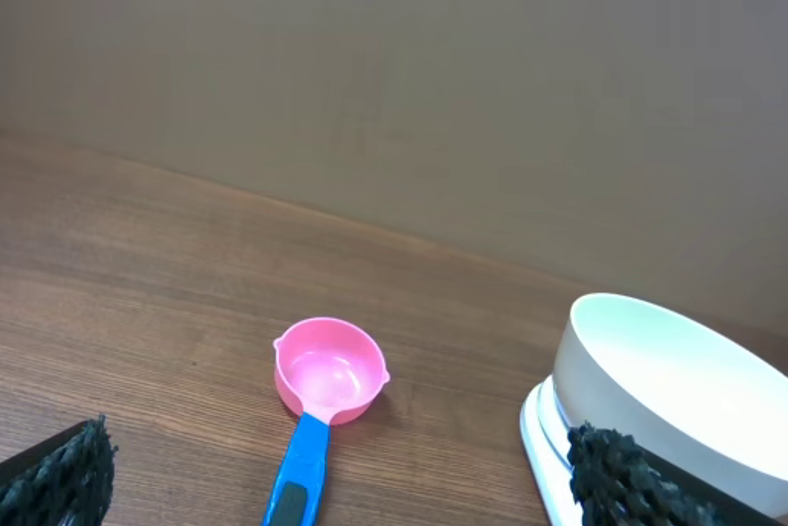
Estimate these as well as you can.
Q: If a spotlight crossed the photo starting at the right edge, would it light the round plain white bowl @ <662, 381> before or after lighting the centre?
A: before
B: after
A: A
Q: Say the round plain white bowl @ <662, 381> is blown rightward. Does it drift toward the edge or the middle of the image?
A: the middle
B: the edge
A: B
